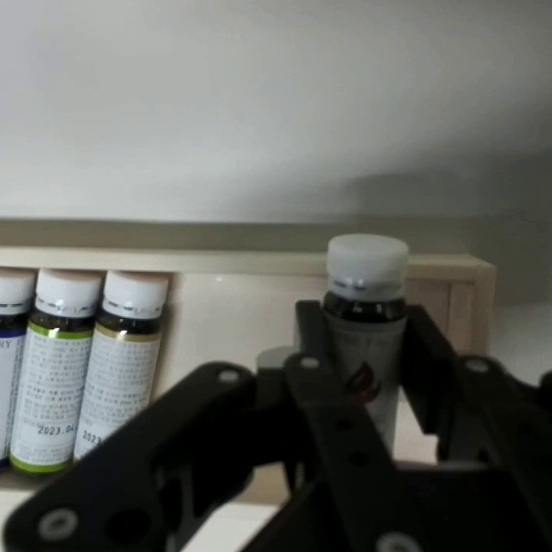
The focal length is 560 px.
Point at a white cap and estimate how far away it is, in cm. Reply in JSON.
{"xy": [367, 264], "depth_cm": 15.6}
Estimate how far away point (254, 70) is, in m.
0.200
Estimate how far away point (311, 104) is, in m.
0.201
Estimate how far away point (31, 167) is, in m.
0.213
